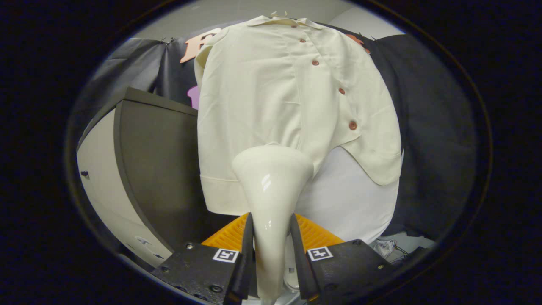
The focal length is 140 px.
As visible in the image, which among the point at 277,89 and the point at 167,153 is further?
the point at 277,89

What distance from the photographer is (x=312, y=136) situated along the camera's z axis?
0.630 ft

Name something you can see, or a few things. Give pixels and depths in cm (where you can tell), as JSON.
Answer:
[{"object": "garment steamer", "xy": [271, 187]}, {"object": "dark cabinet", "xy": [161, 169]}, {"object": "hanging shirt", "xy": [271, 105], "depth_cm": 19.3}]

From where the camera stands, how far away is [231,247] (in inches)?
2.94

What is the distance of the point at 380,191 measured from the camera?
201 mm

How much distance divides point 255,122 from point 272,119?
25 mm

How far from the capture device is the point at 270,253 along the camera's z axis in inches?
3.99

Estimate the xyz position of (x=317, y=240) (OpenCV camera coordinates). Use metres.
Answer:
(0.033, 0.070, 0.082)

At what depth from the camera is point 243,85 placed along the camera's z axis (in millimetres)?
191

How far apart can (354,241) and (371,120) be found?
0.795 ft

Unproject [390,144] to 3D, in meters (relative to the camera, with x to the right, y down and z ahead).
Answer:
(0.232, -0.030, 0.202)

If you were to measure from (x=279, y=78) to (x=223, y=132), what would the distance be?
0.136 metres

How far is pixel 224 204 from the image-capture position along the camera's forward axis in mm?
178

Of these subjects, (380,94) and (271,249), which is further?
(380,94)

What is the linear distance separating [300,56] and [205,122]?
0.225 meters

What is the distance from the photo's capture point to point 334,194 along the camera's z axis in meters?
0.197

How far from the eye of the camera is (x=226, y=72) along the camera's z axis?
0.624ft
